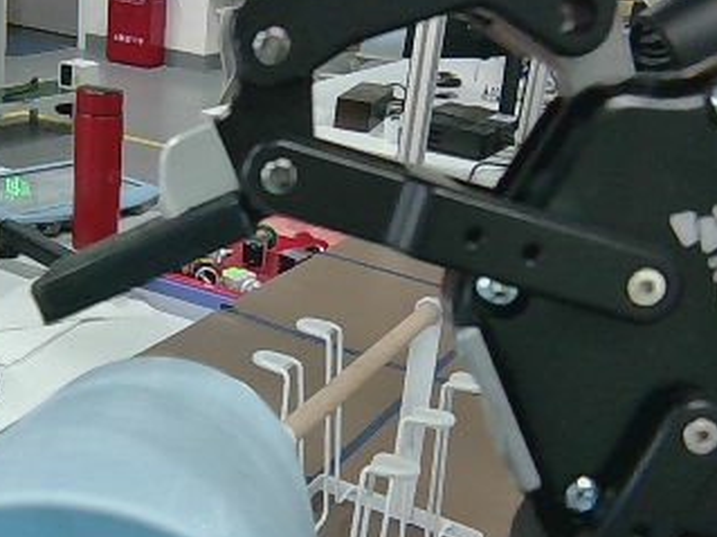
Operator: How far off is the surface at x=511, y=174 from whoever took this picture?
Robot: 0.167 m
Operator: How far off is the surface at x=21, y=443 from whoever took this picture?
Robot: 0.152 m
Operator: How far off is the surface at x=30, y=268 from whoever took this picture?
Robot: 1.311 m
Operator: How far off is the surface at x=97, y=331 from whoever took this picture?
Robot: 1.173 m
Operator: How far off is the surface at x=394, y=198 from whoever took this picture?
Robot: 0.153 m
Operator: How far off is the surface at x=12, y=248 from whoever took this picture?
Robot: 1.329 m
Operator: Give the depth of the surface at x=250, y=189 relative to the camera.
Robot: 0.154 m
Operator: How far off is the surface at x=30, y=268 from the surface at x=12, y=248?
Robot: 0.044 m
